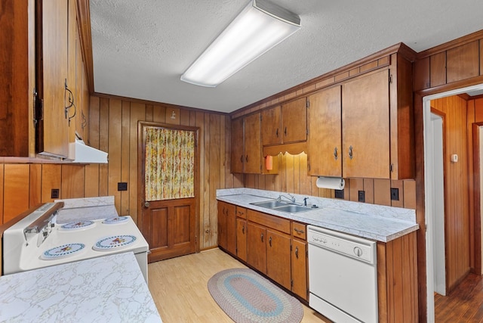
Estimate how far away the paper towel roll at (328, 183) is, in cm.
248.6
